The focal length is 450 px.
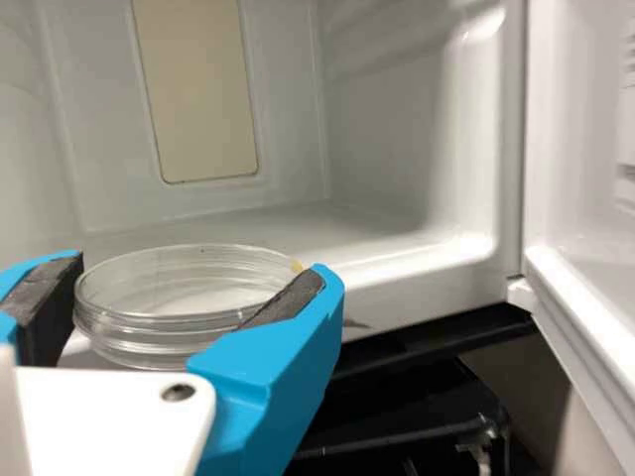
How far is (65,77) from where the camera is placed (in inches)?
15.79

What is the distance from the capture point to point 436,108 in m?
0.305

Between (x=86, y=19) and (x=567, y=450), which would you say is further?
(x=86, y=19)

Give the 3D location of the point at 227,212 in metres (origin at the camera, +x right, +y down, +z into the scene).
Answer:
(-0.095, -0.026, 0.474)

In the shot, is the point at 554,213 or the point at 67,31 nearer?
the point at 554,213

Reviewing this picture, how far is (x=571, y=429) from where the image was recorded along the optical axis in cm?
30.6

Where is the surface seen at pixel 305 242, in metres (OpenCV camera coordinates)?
(-0.009, 0.004, 0.340)

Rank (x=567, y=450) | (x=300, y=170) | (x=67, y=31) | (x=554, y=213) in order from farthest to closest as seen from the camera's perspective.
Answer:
(x=300, y=170)
(x=67, y=31)
(x=567, y=450)
(x=554, y=213)

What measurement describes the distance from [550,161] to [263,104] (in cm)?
30.1

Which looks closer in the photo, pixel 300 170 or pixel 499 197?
pixel 499 197

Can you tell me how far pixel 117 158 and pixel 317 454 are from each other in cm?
33.3

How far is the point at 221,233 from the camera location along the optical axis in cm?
39.8

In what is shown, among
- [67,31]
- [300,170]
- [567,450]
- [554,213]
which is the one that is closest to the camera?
[554,213]

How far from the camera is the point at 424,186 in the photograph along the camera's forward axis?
0.333 meters

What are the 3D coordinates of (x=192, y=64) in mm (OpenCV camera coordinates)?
(-120, -167, 435)

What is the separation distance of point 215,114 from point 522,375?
35.5 centimetres

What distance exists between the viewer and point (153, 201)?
0.449 meters

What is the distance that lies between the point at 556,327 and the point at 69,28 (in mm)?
443

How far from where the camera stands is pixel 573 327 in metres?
0.189

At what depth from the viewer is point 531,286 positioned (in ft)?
0.853

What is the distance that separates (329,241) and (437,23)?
163 millimetres

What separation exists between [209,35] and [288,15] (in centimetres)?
8.0

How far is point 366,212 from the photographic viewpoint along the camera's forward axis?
0.414 metres
